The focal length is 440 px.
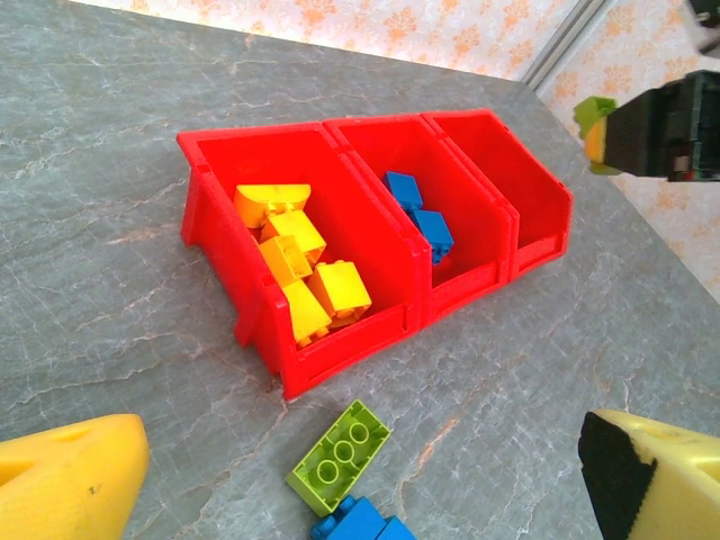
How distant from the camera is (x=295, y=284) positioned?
1.015ft

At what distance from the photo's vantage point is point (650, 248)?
64.1 centimetres

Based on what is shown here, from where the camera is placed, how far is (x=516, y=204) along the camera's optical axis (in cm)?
49.1

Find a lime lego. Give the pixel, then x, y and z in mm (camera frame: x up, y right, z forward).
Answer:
(339, 456), at (-115, -10, 274)

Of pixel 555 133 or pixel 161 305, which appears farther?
pixel 555 133

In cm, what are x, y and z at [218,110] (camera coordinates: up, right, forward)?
(16.0, -13.5, 43.9)

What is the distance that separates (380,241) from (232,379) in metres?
0.14

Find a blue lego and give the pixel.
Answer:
[360, 527]

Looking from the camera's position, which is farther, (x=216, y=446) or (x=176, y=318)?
(x=176, y=318)

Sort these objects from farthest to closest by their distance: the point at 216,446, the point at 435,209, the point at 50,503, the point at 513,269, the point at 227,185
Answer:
the point at 435,209
the point at 513,269
the point at 227,185
the point at 216,446
the point at 50,503

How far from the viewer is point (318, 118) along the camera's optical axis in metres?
0.50

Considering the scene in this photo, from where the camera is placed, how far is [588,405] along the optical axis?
40.3 centimetres

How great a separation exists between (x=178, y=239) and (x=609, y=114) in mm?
338

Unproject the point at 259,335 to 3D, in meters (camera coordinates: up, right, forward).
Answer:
(-0.043, -0.063, 0.292)

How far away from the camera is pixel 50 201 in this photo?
0.31 m

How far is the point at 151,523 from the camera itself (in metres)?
0.23

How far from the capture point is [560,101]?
842mm

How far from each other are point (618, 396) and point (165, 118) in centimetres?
50.2

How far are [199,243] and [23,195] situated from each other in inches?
4.80
